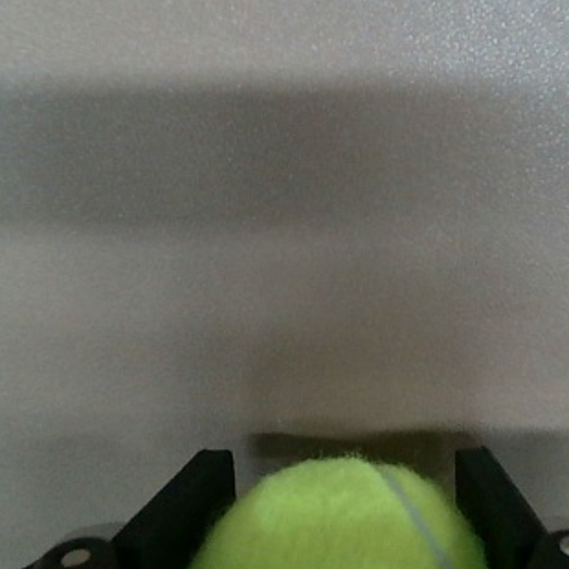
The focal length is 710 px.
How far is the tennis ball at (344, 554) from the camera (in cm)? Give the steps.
Real size ≈ 4.9 cm
Opposite edges: (197, 554), (485, 554)
Size in the image = 485 - 197 = 288 px
Depth = focal length × real size / size in the image = 710 × 4.9 / 288 = 12.1 cm
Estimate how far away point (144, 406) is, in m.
0.15
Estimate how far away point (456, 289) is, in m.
0.14
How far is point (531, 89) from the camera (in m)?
0.14
